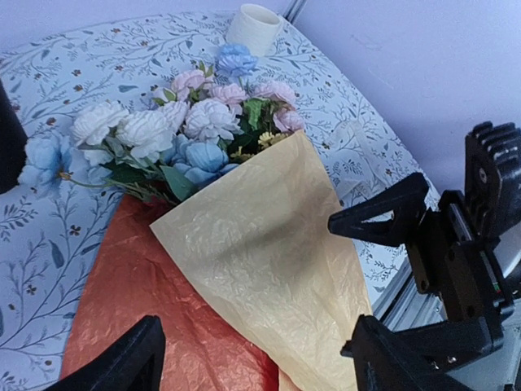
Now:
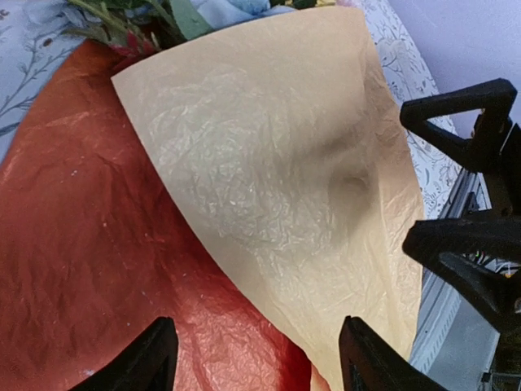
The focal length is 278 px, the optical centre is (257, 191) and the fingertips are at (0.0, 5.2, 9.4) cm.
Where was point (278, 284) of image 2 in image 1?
[250, 319]
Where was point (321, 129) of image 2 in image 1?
[261, 231]
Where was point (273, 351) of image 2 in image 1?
[256, 361]
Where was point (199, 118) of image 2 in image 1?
[193, 239]
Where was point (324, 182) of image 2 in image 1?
[267, 260]
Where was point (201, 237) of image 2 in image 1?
[202, 296]
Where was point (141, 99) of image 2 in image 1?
[165, 235]
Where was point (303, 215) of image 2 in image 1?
[257, 279]
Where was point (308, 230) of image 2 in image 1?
[262, 287]
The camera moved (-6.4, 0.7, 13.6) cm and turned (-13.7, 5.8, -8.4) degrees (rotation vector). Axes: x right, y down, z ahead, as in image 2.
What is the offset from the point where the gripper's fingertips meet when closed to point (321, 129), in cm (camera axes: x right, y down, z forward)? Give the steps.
Same point in image 1: (261, 231)
Lens distortion: small
With the camera's turn undone = (261, 231) rotated by (13.7, -5.8, 8.4) degrees = (232, 162)
Shift in x = 232 - 321 = -89 px
Pixels from centre = 232 - 257 = -25 px
Depth = (focal length * move right - pixels from centre * move ahead) / shift = (278 * (-6.4) - (-25) * 13.6) / (-89) = (-1779.2 - (-340)) / (-89) = -1439.2 / (-89) = 16.2 cm
Right of the camera ≈ 3.9 cm
Down from the camera ≈ -3.7 cm
Offset = (right, down, depth) - fingertips = (3.9, -3.7, 16.2) - (0.0, 5.2, 9.4) = (3.9, -8.9, 6.8) cm
Between the fingers? no
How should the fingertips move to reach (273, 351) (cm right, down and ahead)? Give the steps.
Same point in image 1: (256, 361)
Lens distortion: too large to triangulate
Depth by eye ≈ 16.8 cm
Right of the camera ≈ 1.1 cm
Down from the camera ≈ 10.9 cm
Offset = (right, down, depth) - fingertips = (1.1, 10.9, 16.8) - (0.0, 5.2, 9.4) = (1.1, 5.7, 7.4) cm
Between the fingers? no
